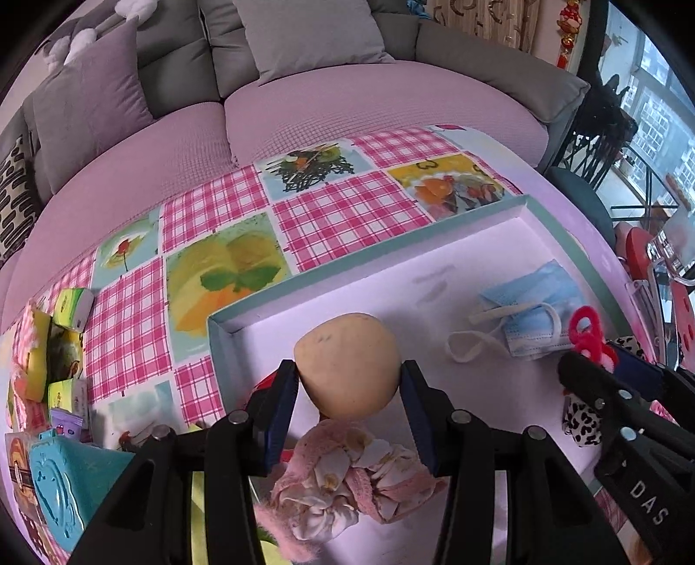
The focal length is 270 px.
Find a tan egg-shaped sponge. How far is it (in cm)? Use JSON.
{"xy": [348, 365], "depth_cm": 10.7}
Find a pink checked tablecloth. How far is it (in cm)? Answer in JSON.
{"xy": [348, 213], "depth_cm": 23.1}
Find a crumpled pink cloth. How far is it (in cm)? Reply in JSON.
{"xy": [352, 478], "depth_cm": 10.9}
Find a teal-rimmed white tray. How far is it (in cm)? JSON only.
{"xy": [348, 272], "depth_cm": 18.0}
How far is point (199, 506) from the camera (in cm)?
10.2
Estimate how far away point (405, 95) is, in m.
0.408
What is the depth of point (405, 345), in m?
0.167
